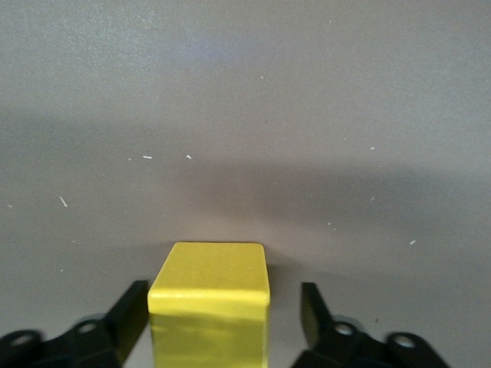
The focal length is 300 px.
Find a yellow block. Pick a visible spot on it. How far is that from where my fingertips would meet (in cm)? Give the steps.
Where the fingertips would meet: at (227, 293), depth ≈ 16.4 cm
Yellow block: at (209, 295), depth ≈ 12.1 cm
Ahead = object depth - fingertip depth = 12.1 - 16.4 = -4.3 cm
Right of the fingertips ≈ -0.5 cm
Down from the fingertips ≈ -1.5 cm
Straight-line distance = sqrt(ahead^2 + right^2 + down^2) = sqrt((-4.3)^2 + (-0.5)^2 + (-1.5)^2) = 4.6 cm
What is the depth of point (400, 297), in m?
0.172
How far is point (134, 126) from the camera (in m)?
0.152
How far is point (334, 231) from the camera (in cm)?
16.4
